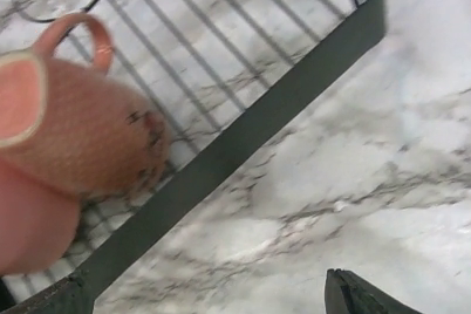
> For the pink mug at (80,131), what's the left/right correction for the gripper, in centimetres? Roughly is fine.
Left: 6 cm
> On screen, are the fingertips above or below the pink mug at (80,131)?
Below
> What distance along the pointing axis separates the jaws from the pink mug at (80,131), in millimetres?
82 mm
